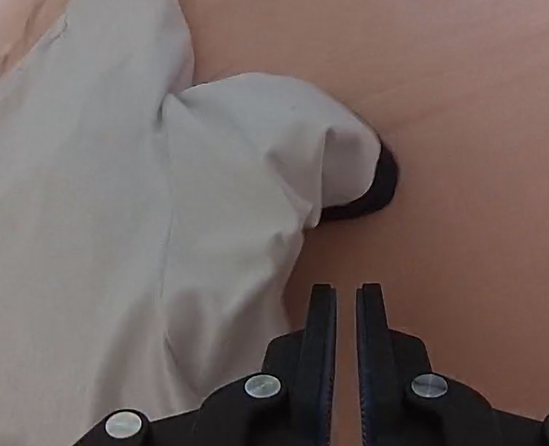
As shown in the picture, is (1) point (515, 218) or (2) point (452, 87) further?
(2) point (452, 87)

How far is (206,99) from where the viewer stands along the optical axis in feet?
0.72

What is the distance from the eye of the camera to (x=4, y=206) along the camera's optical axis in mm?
320

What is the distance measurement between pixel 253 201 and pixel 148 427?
0.11 metres

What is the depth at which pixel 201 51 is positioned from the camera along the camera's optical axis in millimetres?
259

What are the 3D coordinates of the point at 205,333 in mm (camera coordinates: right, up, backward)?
(-25, -39, -158)

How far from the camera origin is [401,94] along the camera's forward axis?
0.567 feet

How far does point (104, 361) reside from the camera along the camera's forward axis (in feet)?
0.65

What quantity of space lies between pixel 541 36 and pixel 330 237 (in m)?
0.12

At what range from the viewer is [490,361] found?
122mm

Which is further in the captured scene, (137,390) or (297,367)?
(137,390)

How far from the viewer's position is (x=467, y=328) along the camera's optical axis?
0.13 m

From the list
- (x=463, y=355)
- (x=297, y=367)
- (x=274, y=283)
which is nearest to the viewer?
(x=297, y=367)

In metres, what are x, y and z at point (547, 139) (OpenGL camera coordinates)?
(0.094, 0.028, -0.134)

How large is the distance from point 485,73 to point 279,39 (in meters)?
0.11

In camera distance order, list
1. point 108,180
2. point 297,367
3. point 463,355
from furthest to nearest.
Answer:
point 108,180 → point 463,355 → point 297,367

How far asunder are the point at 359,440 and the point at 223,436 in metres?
0.08

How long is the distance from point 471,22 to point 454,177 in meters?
0.07

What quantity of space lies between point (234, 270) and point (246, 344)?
0.03m

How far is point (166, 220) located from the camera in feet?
0.68

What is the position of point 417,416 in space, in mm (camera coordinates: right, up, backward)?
(24, -35, -73)

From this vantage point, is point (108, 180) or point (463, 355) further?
point (108, 180)

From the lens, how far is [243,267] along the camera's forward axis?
16.1 centimetres
